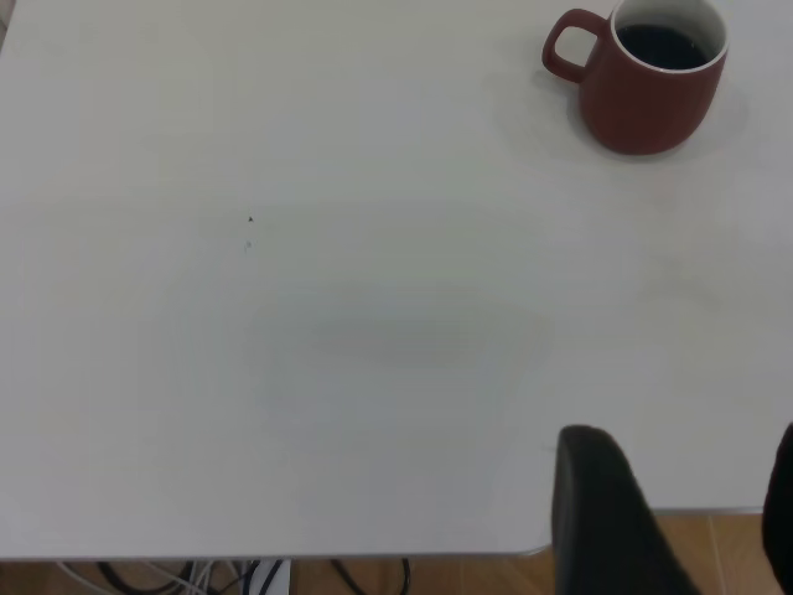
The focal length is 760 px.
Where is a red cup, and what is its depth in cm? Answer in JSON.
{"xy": [644, 81], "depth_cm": 51.1}
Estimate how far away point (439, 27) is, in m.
0.63
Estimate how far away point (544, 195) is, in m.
0.56
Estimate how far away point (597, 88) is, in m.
0.55
